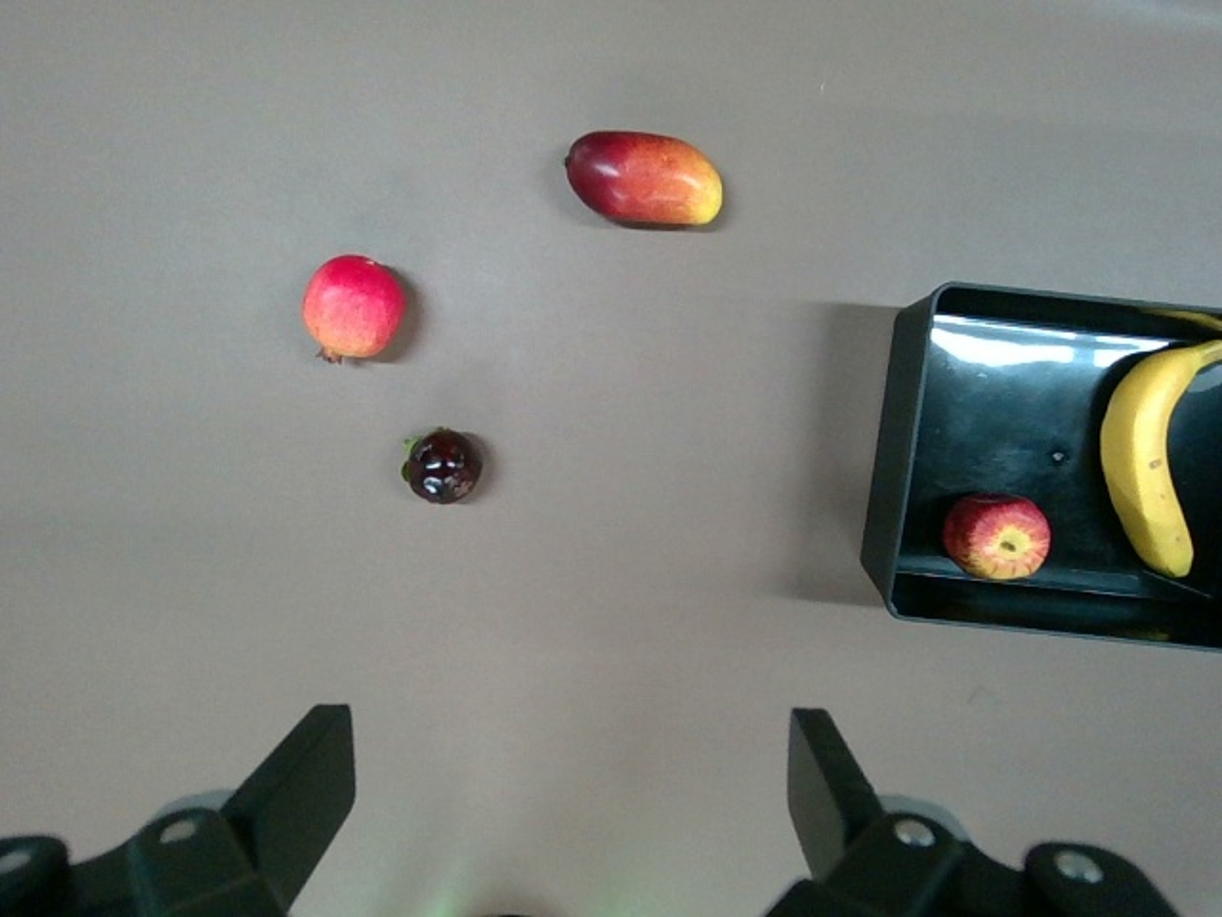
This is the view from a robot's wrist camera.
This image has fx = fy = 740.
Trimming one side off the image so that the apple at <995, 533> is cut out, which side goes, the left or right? Right
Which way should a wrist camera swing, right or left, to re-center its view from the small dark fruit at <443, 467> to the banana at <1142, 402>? Right
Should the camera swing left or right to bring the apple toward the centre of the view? Right
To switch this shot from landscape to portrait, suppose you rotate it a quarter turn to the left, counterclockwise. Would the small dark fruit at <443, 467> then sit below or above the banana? Below
